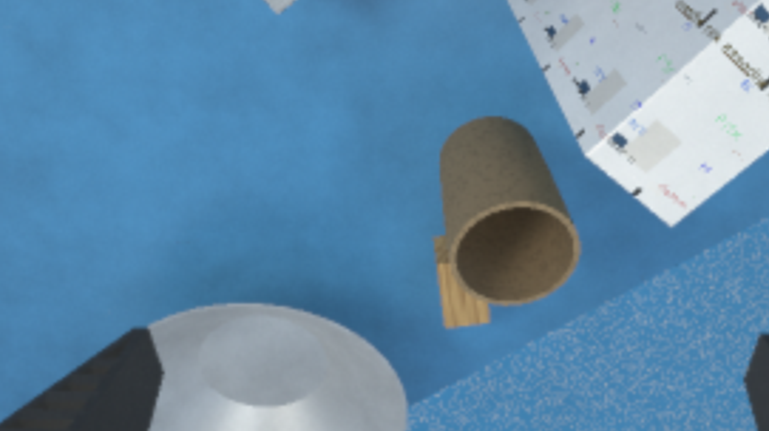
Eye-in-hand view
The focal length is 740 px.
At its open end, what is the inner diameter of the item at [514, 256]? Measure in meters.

0.065

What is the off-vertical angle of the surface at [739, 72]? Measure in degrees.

90

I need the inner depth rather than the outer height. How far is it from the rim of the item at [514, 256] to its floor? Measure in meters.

0.098

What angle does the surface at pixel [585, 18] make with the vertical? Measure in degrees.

0

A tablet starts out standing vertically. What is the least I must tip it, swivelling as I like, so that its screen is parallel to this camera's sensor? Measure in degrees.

55

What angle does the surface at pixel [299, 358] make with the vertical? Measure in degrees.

90

